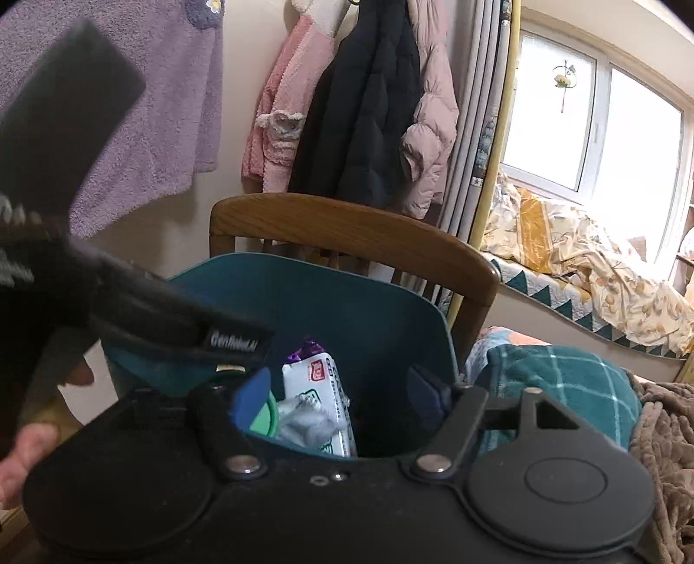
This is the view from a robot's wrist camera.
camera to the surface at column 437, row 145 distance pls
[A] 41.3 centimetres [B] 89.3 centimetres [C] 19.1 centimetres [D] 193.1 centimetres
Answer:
B
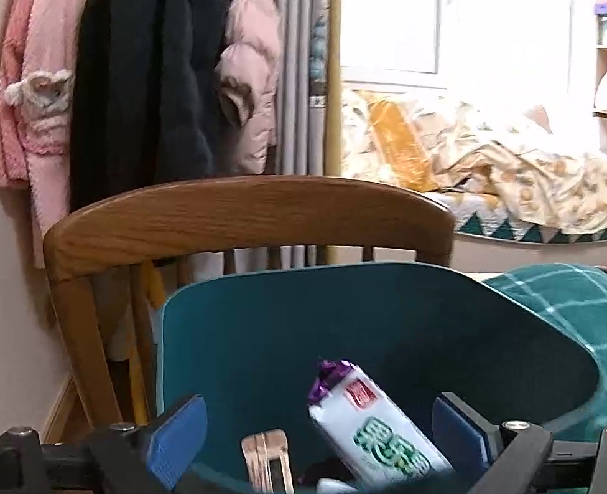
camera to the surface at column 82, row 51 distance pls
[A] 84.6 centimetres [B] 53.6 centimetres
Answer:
A
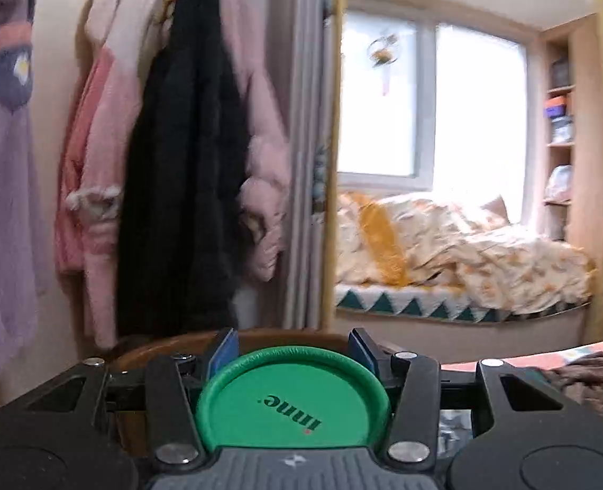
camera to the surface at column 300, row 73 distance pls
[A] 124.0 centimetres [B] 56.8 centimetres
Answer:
A
